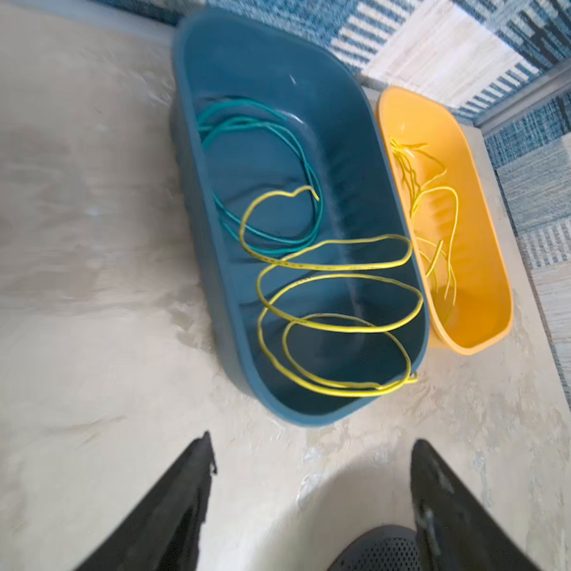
quick one: does the yellow bin at 474,310 move right or left to get to the dark grey perforated spool at 385,550?
left
Is 20 centimeters forward too short, in the sense that the gripper's fingertips would stop short of the yellow bin at 474,310? Reply YES or NO.
YES
Depth from the camera, the yellow bin at 474,310 as reference: is the dark grey perforated spool at 385,550 closer or farther?
closer
can you tell me if the dark grey perforated spool at 385,550 is down or up from the yellow bin at 474,310 in the picture?
down
